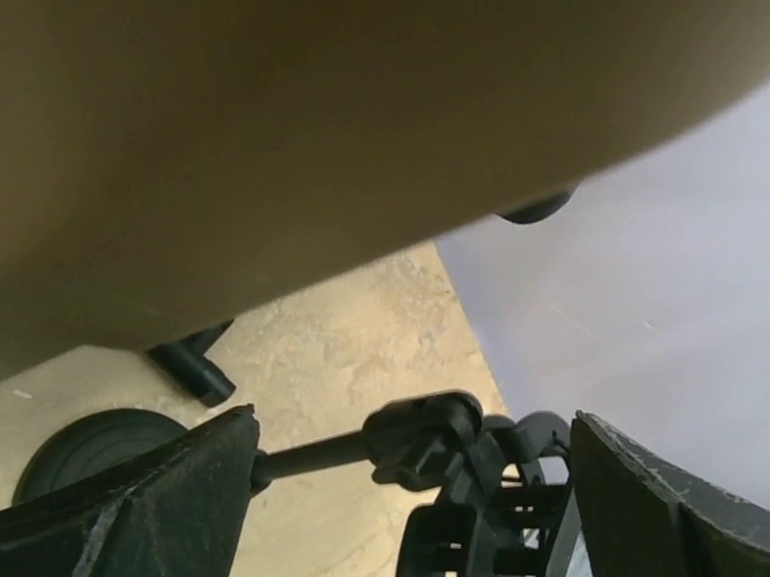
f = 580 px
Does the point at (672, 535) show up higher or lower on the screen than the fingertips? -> lower
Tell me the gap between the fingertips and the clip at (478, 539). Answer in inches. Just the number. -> 1.8
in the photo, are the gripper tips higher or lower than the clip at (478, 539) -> higher
